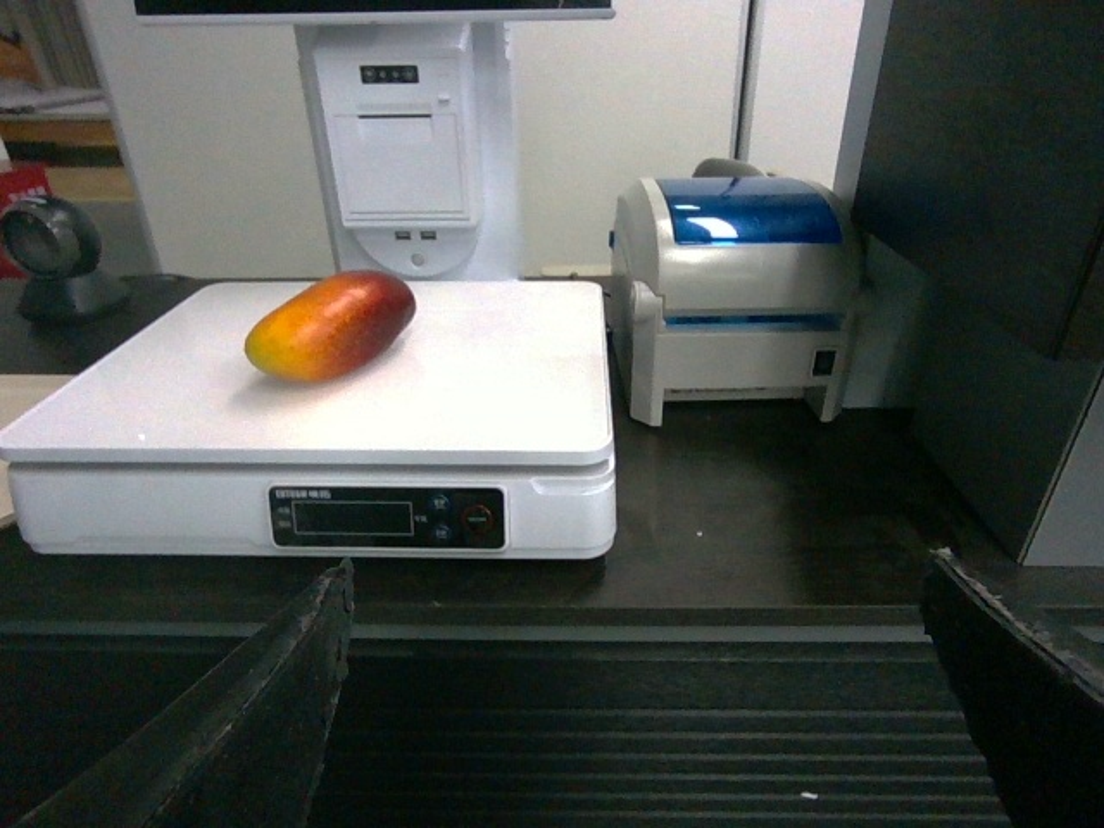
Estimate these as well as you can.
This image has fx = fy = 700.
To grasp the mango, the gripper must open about 2.3 in.
